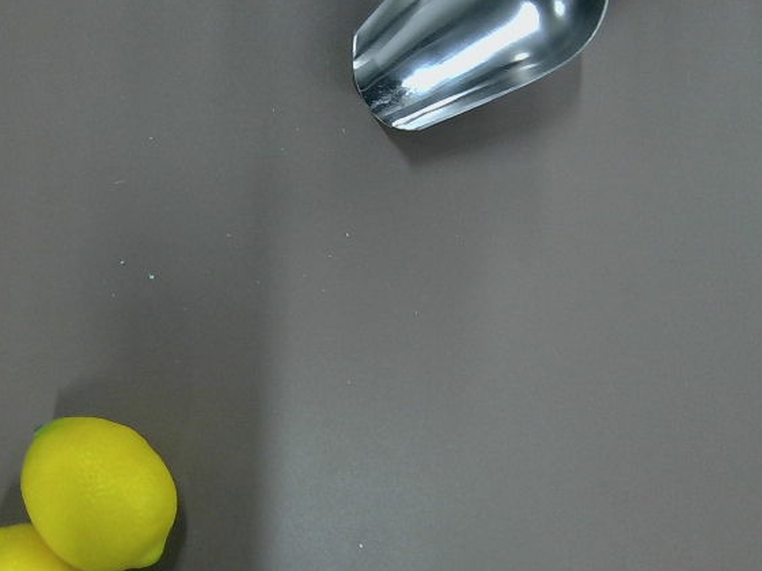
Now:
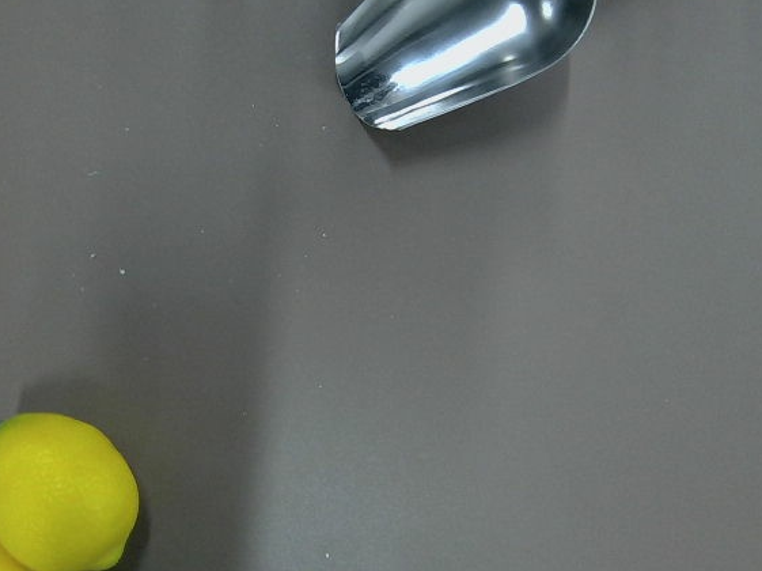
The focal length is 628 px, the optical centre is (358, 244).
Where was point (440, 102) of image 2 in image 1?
[456, 102]
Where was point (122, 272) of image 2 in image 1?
[152, 277]
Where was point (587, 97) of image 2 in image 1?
[600, 92]
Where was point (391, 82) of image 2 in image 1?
[408, 84]
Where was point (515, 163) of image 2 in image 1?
[531, 159]
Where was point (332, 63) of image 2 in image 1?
[350, 66]
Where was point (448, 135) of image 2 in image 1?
[465, 133]
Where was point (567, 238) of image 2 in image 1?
[584, 231]
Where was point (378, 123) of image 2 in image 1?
[396, 124]
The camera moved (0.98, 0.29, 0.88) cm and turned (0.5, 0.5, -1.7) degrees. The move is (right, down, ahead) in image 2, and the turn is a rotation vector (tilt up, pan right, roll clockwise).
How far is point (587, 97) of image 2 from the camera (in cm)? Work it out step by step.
Match in image 1: (600, 92)
Lens distortion: small
Without the rotation = (600, 92) rotated by (-0.5, -0.5, 1.7) degrees = (598, 105)
Disparity in x = 598 − 587 = 11 px
Pixels from centre = 598 − 358 = 240 px
Depth = (focal length × move right − pixels from centre × move ahead) ÷ disparity = (628 × 0.98 − 240 × 0.88) ÷ 11 = (615.44 − 211.2) ÷ 11 = 404.24 ÷ 11 = 36.7 cm
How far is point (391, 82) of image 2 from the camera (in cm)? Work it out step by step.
Match in image 1: (408, 84)
Lens distortion: small
Without the rotation = (408, 84) rotated by (-0.5, -0.5, 1.7) degrees = (407, 91)
Disparity in x = 407 − 391 = 16 px
Pixels from centre = 407 − 358 = 49 px
Depth = (focal length × move right − pixels from centre × move ahead) ÷ disparity = (628 × 0.98 − 49 × 0.88) ÷ 16 = (615.44 − 43.12) ÷ 16 = 572.32 ÷ 16 = 35.8 cm
